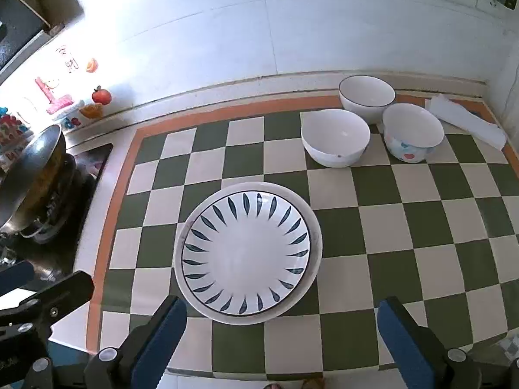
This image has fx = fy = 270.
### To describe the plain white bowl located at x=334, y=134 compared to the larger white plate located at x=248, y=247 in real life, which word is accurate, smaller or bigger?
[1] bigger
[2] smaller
2

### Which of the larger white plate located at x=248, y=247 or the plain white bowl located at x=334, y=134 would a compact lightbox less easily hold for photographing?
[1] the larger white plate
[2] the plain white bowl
1

